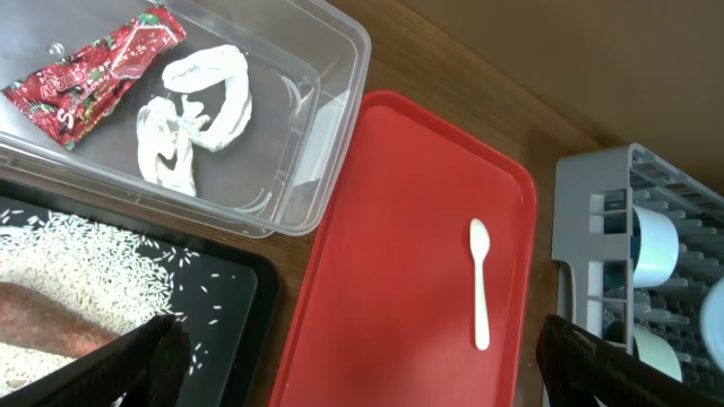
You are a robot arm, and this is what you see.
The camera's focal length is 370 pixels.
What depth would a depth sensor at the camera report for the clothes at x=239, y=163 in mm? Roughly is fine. I can't spot any clothes.
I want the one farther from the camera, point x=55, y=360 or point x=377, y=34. Point x=377, y=34.
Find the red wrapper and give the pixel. x=92, y=74
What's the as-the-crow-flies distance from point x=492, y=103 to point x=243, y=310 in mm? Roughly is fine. 418 millimeters.
